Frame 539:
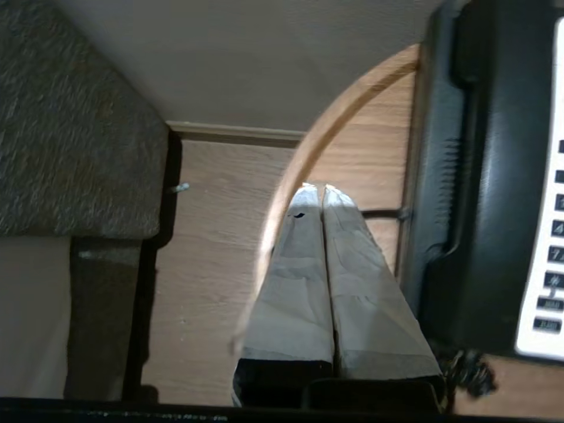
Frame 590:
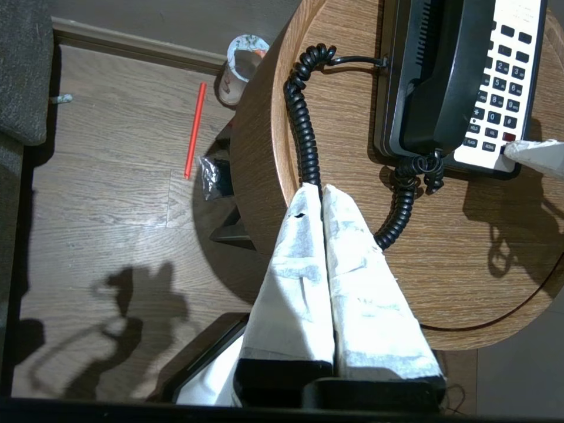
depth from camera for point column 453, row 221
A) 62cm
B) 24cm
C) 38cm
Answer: C)
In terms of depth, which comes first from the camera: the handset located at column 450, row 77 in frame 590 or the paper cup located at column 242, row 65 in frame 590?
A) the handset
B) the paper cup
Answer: A)
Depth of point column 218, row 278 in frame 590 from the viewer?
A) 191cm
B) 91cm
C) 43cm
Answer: B)
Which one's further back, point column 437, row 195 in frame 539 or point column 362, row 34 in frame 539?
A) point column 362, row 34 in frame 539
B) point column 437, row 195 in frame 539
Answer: A)
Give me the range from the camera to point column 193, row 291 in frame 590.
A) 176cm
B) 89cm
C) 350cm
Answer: B)
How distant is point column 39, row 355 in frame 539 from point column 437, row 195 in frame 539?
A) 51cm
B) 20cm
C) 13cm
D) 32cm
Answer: A)
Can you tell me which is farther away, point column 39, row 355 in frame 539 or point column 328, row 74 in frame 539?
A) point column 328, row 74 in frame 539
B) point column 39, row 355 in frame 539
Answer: A)
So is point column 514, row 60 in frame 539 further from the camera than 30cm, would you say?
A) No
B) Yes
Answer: A)
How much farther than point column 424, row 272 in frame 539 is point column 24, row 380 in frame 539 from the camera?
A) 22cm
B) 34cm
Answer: A)
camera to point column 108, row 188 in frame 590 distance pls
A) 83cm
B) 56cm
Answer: A)
